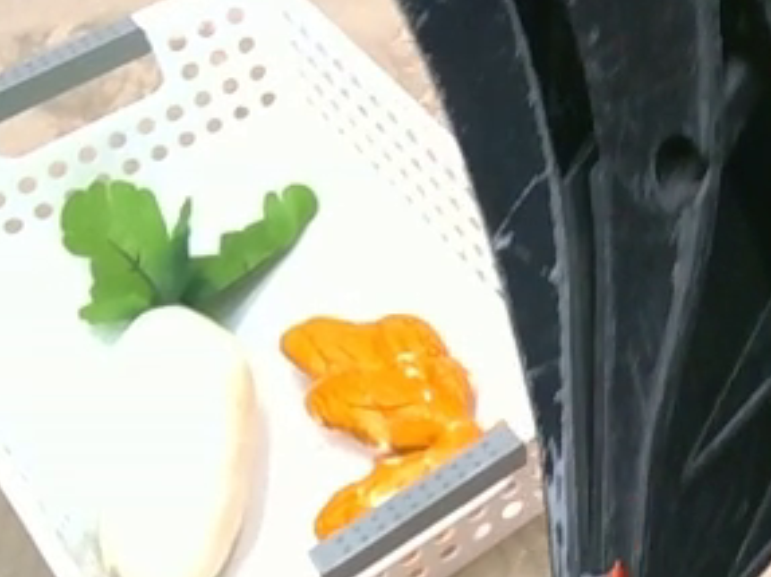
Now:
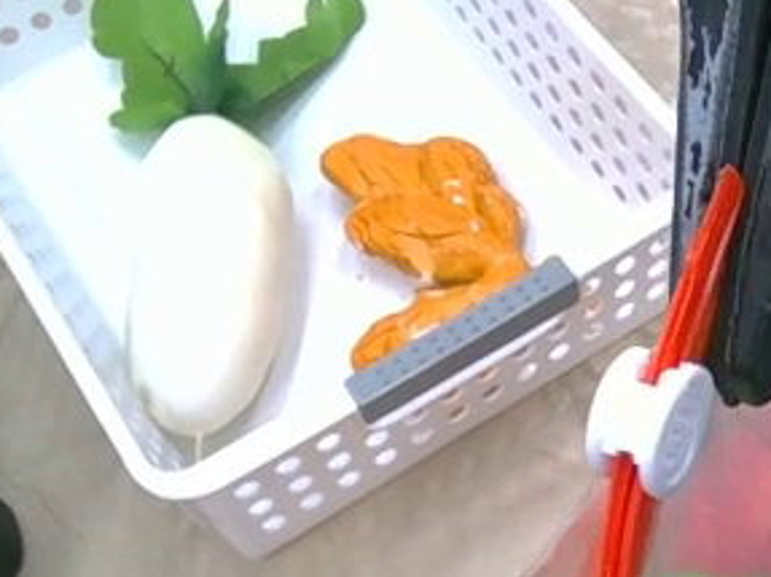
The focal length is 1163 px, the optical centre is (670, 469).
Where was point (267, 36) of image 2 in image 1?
[228, 230]
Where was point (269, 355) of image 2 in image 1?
[235, 529]
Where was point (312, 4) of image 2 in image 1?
[269, 199]
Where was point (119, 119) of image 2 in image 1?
[88, 312]
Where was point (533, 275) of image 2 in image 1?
[483, 439]
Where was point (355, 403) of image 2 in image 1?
[319, 571]
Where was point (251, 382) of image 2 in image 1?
[218, 555]
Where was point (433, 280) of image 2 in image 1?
[390, 448]
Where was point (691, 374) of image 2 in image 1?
moved
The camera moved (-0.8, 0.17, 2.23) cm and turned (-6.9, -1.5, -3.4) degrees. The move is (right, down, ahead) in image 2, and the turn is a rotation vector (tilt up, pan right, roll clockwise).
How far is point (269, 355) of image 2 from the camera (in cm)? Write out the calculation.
Same point in image 1: (235, 529)
Lens distortion: small
Corrected for the turn = (235, 529) rotated by (6.9, 1.5, 3.4) degrees = (270, 364)
Disparity in y = 364 − 355 = 9 px, too small to triangulate
Depth by eye ≈ 41.9 cm
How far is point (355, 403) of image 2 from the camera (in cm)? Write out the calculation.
Same point in image 1: (319, 571)
Lens distortion: small
Corrected for the turn = (319, 571) rotated by (6.9, 1.5, 3.4) degrees = (351, 411)
Disparity in y = 411 − 403 = 8 px, too small to triangulate
Depth by eye ≈ 34.7 cm
